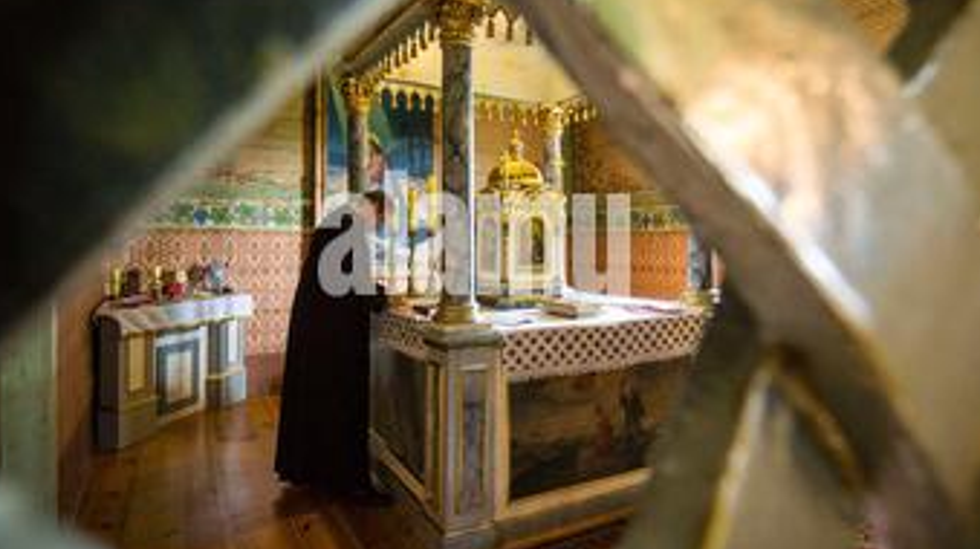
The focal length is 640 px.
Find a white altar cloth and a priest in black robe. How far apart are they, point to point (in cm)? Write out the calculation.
White altar cloth: pixel (573, 336), depth: about 310.5 cm
Priest in black robe: pixel (331, 359), depth: about 339.4 cm
Offset across the image: about 124.3 cm
Depth offset = 339.4 - 310.5 = 28.9 cm
Total distance = sqrt(offset across the image^2 + depth offset^2) = sqrt(124.3^2 + 28.9^2) = 127.6 cm
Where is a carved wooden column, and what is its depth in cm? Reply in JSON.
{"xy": [458, 148], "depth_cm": 302.5}
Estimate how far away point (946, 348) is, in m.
0.784
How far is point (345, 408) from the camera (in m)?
3.306
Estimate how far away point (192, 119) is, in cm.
71.7
